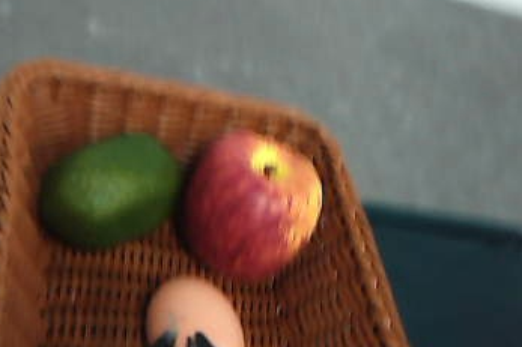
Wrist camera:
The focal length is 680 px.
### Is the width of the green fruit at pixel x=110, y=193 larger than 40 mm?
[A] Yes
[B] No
A

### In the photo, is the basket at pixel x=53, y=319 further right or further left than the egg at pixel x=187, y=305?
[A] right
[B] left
B

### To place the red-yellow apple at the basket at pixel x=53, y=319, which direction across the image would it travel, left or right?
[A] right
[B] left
B

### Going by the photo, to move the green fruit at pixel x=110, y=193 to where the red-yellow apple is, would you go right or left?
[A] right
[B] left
A

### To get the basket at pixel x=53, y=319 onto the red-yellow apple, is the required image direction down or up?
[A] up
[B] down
A

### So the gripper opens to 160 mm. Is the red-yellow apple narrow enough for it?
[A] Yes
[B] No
A

